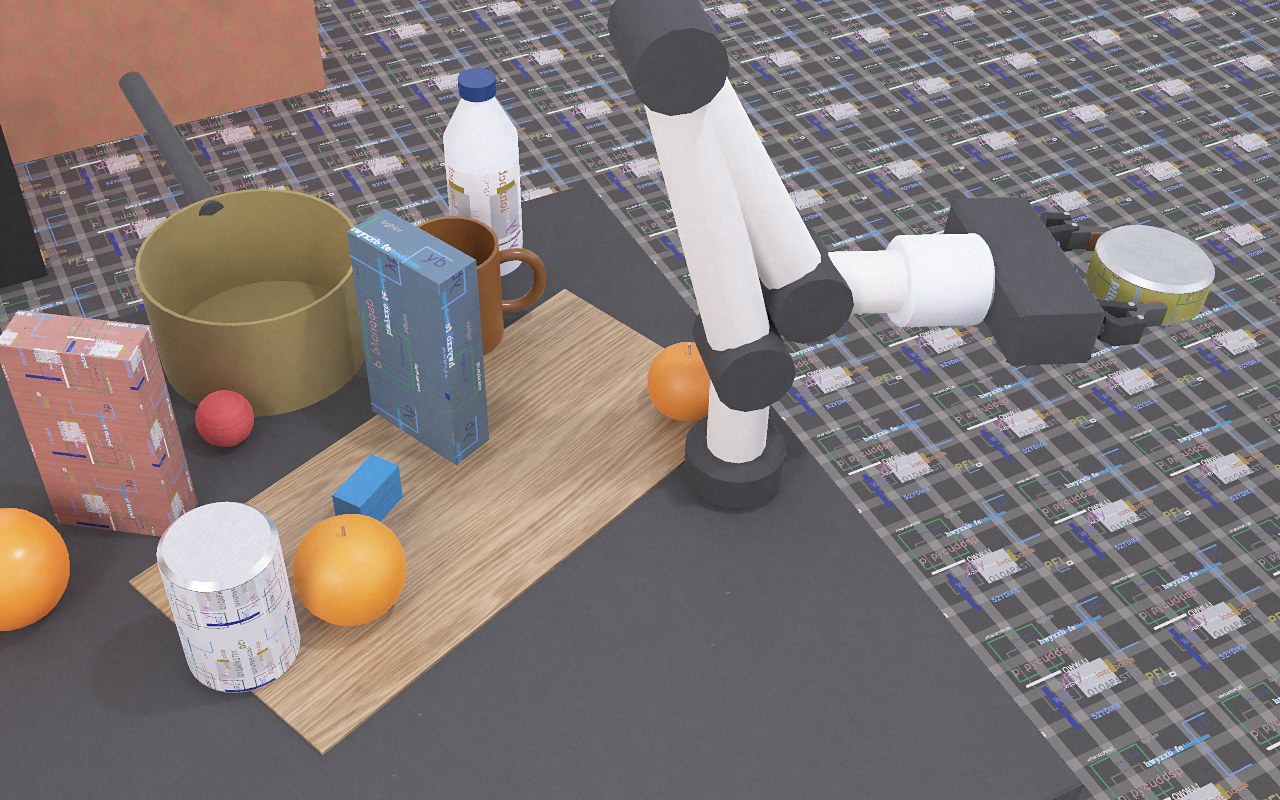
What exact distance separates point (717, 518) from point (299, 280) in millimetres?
432

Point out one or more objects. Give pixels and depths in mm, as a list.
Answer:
- pot (246, 281): 1317 mm
- block (370, 489): 1106 mm

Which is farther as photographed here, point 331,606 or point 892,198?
point 892,198

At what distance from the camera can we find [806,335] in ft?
3.51

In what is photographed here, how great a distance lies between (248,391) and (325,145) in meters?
1.94

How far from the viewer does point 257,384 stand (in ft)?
3.89

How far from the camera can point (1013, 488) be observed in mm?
2397

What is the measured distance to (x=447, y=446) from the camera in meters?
1.16

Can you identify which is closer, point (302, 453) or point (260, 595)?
point (260, 595)

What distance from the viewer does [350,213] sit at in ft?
9.45

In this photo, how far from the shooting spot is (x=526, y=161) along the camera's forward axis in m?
3.01

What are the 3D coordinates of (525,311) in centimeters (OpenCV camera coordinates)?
(-9.6, -7.4, 130.5)

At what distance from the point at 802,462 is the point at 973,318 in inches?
6.97

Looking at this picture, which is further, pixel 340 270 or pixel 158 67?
pixel 158 67

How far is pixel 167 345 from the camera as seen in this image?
1.19 m

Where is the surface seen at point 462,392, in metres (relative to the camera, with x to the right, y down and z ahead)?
(-0.128, -0.005, 1.131)

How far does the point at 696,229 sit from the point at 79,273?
2044 millimetres

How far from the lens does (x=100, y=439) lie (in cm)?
105.5
